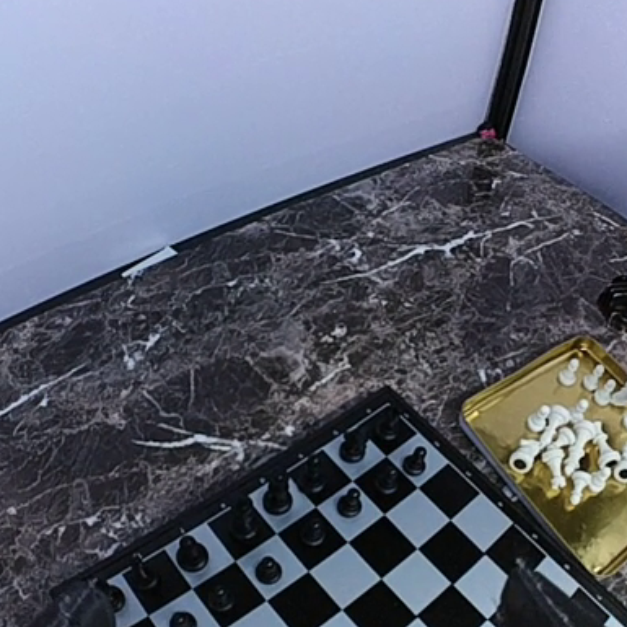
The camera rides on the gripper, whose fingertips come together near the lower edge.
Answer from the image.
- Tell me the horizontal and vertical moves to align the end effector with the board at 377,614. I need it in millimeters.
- Right 45 mm / down 194 mm
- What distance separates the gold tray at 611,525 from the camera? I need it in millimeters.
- 349 mm
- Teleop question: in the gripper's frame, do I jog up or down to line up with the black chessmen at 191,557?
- Down
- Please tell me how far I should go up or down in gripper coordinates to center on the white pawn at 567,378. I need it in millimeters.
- Down 141 mm
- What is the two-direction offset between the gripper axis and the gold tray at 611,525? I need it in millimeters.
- Right 230 mm / down 196 mm
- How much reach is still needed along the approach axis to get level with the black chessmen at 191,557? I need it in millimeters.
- 158 mm
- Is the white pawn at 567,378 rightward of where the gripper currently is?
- Yep
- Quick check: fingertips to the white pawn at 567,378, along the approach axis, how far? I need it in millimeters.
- 321 mm
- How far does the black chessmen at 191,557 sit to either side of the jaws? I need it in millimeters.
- Left 65 mm
